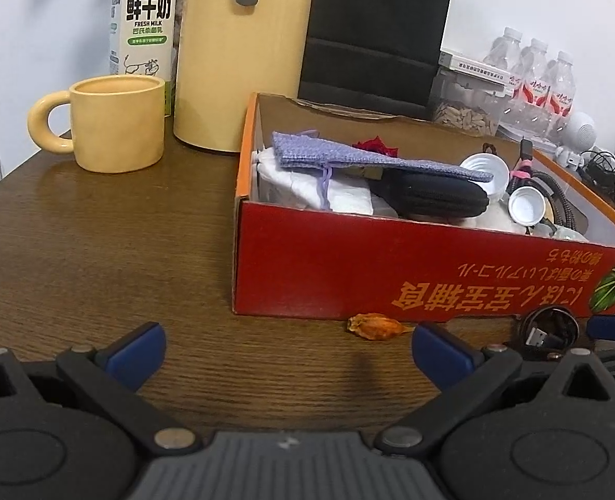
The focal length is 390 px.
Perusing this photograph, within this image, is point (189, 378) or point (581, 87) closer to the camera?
point (189, 378)

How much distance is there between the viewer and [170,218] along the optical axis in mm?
278

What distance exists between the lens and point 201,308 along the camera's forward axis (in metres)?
0.208

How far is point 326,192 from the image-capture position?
206 millimetres

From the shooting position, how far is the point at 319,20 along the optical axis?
452 mm

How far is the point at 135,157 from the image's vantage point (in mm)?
325

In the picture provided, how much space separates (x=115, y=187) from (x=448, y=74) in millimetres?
436

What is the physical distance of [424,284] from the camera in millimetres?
203

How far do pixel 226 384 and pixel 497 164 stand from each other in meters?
0.245

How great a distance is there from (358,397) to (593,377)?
0.119 m

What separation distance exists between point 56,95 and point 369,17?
39.4 cm

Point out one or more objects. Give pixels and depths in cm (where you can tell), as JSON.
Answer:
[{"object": "milk carton", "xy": [144, 18], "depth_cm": 37.9}, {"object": "cable", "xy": [549, 329]}, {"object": "box", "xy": [422, 278], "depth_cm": 20.0}, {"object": "small orange dried bud", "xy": [375, 327], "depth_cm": 20.5}, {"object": "black paper bag", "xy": [370, 18], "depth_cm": 44.6}, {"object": "tall yellow thermos", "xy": [243, 23], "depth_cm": 31.8}]

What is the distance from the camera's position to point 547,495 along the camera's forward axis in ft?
0.135

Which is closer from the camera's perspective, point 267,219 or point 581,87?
point 267,219

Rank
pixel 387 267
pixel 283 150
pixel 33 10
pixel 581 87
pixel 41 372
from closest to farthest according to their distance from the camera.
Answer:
1. pixel 41 372
2. pixel 387 267
3. pixel 283 150
4. pixel 33 10
5. pixel 581 87

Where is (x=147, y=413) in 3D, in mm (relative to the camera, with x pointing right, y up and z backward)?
(-31, -32, -66)

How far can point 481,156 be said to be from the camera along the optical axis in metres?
0.278

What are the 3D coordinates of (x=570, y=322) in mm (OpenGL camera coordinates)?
(180, -52, -218)
